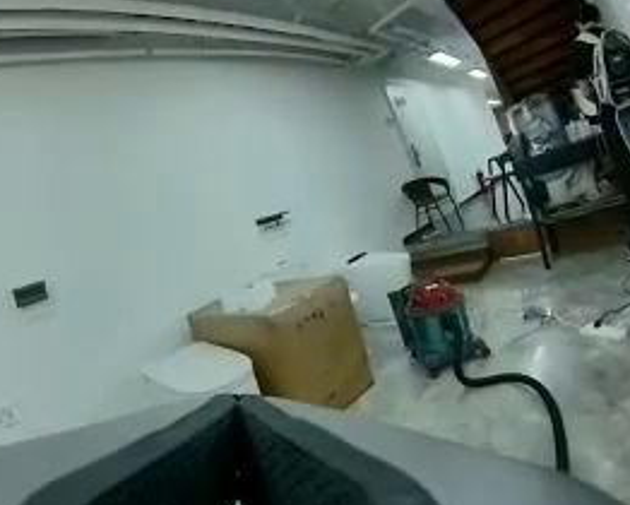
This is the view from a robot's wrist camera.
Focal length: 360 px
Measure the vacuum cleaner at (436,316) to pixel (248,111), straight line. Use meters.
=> 2.17
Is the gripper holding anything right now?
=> No, nothing can be seen in the dark gripper at the bottom of the photo.
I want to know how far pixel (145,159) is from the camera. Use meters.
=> 2.17
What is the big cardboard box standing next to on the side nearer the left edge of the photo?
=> It is next to a white bin-like container with a rounded lid.
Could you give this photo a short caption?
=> A robot's view of a white-walled room that looks like a work in progress, with equipment on the floor and a person at a table.
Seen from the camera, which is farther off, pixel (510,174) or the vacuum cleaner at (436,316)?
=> pixel (510,174)
